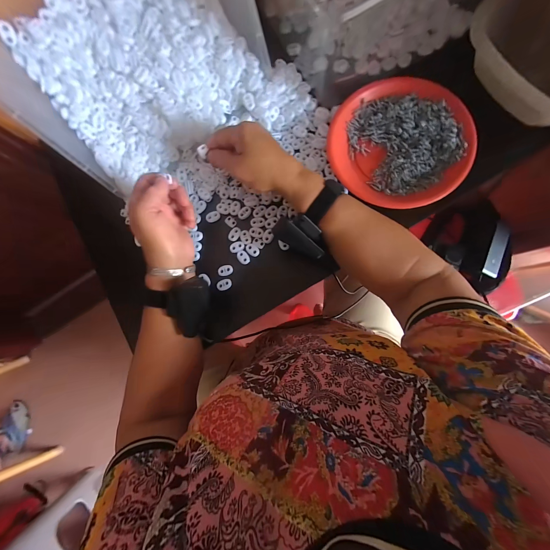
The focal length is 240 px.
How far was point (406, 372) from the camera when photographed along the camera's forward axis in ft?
0.706

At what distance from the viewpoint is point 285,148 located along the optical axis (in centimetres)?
37.8

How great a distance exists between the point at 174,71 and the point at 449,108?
1.274ft

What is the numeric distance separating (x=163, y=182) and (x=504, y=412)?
0.380m

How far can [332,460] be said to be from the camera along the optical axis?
17.3cm

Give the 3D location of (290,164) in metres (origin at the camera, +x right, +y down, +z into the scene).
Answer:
(0.018, -0.133, 0.289)

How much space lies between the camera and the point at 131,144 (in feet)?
1.157

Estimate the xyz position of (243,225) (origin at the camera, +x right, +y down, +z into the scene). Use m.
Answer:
(-0.050, -0.078, 0.374)

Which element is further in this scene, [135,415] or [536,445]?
[135,415]

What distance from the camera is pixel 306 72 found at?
0.382 meters

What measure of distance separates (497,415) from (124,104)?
0.529m

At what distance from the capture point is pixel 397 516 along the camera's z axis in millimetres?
138

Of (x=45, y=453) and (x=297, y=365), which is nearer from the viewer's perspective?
(x=297, y=365)

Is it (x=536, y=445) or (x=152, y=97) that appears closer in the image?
(x=536, y=445)

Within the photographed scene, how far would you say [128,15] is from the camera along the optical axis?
12.15 inches

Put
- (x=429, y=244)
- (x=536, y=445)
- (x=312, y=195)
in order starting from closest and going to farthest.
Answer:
(x=536, y=445)
(x=312, y=195)
(x=429, y=244)

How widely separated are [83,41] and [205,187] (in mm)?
225

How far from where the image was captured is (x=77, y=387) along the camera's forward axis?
51.57 inches

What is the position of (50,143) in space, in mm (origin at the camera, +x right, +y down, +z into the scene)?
(-262, -153, 280)

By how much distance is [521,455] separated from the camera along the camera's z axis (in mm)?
140

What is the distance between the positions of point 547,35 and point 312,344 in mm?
533

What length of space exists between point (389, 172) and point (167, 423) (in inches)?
18.05

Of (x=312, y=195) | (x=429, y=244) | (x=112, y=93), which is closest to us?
(x=312, y=195)
